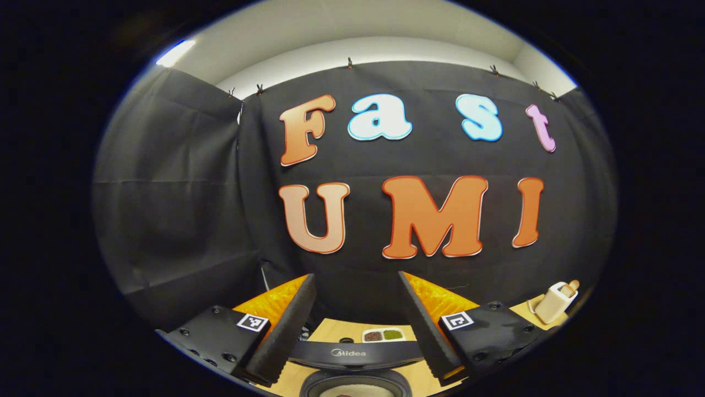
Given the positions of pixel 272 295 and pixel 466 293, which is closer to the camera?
pixel 272 295

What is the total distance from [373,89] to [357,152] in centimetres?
32.8

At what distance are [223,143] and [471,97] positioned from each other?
114.6 centimetres

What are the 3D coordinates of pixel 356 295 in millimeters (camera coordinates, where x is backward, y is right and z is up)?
(-627, 21, -439)

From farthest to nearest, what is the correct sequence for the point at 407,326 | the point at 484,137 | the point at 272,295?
1. the point at 407,326
2. the point at 484,137
3. the point at 272,295

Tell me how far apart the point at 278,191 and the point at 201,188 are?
360 millimetres

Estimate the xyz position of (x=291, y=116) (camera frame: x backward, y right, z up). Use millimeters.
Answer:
(-698, -278, 446)

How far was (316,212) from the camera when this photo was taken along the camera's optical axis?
0.66 metres

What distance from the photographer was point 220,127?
63.8 centimetres

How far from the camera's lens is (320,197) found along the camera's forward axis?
25.55 inches

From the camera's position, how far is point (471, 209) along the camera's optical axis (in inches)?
18.86

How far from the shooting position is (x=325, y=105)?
64.3 centimetres

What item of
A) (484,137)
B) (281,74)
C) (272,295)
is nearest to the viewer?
(272,295)

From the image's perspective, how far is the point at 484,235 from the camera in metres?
0.47

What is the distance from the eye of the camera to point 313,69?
2.214ft

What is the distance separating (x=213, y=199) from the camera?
0.59 m

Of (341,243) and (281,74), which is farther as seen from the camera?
(281,74)

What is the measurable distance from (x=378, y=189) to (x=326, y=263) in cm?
38.6

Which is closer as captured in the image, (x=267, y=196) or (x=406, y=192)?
(x=406, y=192)

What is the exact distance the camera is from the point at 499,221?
17.94 inches

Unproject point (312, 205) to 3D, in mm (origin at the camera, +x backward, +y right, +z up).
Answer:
(-664, -152, -18)

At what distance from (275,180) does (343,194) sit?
36.0cm

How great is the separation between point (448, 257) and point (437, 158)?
380 millimetres
